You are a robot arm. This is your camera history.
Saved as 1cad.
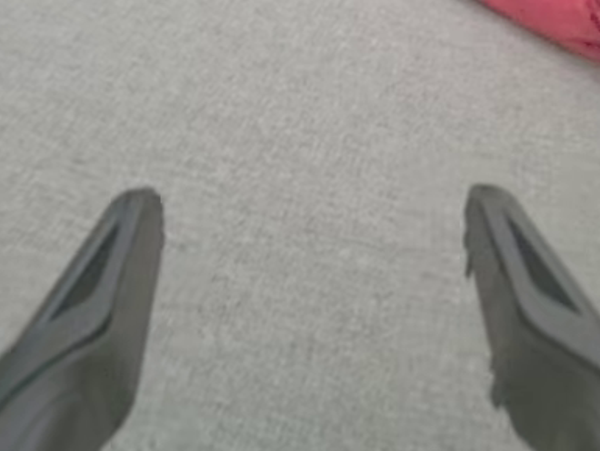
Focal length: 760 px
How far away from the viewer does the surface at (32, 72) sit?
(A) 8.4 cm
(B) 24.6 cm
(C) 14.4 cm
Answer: (B)
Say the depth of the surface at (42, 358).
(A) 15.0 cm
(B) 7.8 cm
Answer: (B)
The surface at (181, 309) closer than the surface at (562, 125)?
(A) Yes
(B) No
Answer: (A)
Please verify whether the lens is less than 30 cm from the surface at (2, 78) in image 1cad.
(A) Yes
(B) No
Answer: (A)
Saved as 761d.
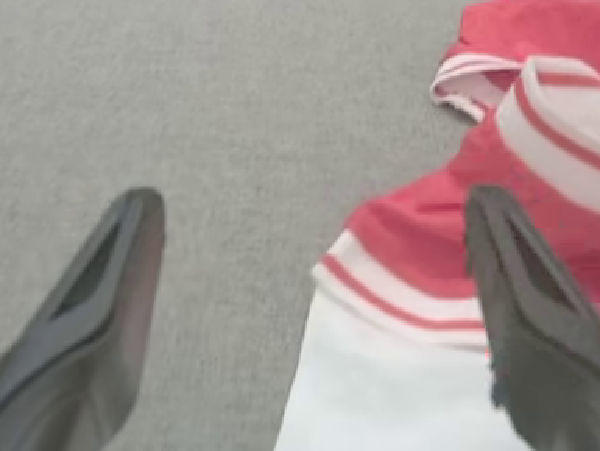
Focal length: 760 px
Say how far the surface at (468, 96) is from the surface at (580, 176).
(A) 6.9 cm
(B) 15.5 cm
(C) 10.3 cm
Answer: (C)
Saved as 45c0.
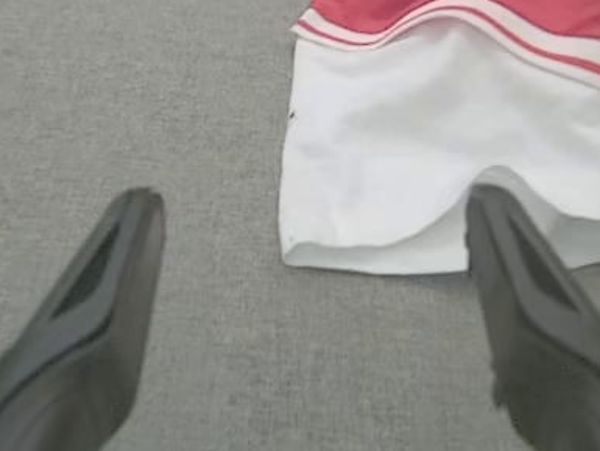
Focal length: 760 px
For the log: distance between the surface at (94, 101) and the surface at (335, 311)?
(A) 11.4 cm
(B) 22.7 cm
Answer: (A)
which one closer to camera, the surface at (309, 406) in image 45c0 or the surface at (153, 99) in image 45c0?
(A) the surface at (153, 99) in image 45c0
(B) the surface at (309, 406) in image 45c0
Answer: (B)
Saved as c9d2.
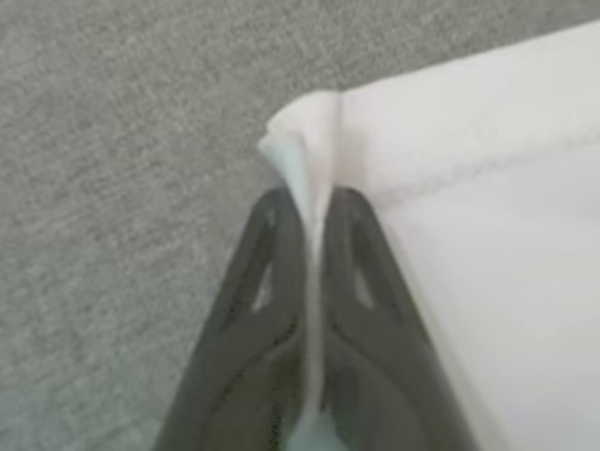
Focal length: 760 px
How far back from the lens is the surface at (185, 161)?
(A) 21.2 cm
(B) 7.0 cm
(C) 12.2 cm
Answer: (C)
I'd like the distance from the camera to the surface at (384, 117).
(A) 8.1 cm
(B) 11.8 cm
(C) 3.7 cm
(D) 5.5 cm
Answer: (B)
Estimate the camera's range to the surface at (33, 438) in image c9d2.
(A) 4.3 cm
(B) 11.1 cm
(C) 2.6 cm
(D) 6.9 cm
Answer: (B)
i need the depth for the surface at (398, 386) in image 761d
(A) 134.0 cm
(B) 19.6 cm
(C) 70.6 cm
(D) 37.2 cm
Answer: (B)
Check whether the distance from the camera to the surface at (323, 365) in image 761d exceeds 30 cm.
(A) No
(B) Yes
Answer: (A)
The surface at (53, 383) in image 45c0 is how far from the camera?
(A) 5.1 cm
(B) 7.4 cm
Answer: (B)
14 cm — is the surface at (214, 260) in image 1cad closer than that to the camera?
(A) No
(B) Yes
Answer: (A)
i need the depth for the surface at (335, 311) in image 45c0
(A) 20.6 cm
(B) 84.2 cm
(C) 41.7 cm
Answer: (A)
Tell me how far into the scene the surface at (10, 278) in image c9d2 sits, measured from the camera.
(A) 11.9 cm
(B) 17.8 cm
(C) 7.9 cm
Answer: (A)
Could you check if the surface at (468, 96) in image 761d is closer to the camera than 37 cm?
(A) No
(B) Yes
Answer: (B)
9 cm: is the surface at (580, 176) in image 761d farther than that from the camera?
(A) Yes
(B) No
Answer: (A)
